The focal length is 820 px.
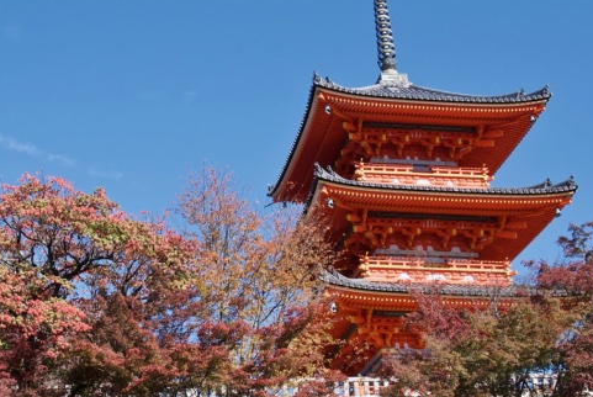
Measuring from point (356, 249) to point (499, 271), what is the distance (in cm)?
408

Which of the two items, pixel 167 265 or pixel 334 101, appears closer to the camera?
pixel 167 265

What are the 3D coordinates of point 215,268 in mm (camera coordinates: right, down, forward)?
(-1982, 1701, 19924)

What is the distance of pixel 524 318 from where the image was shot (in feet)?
47.5

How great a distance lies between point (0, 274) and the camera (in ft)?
50.6

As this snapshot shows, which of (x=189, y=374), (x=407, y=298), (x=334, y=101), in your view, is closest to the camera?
(x=189, y=374)

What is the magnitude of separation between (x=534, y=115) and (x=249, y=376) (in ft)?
53.5

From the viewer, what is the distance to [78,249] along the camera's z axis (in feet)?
55.2

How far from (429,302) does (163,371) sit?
20.1ft

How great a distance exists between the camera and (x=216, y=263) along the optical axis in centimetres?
2021

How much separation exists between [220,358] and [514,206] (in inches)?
532

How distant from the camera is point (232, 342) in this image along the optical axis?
1449 centimetres

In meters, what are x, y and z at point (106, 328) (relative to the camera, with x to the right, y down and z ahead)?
(-3.35, 2.30, 14.19)

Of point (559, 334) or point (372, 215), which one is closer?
point (559, 334)

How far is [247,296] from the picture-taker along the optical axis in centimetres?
2006

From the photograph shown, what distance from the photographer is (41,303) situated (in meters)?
14.6

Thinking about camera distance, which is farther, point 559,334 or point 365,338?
point 365,338

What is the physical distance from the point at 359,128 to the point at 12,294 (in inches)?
539

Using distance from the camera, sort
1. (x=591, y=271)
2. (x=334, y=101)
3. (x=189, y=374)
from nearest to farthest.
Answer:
(x=189, y=374) → (x=591, y=271) → (x=334, y=101)

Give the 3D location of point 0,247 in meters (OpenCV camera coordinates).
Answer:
(-6.03, 0.99, 16.20)

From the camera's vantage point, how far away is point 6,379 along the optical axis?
1322cm

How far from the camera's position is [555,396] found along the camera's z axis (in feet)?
46.7

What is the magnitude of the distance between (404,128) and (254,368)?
13833mm
